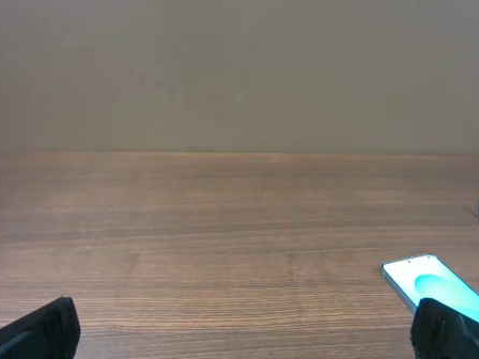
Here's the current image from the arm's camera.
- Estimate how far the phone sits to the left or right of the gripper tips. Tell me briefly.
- 6.8 inches to the right or so.
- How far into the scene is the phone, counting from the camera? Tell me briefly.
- Depth: 13.9 inches.
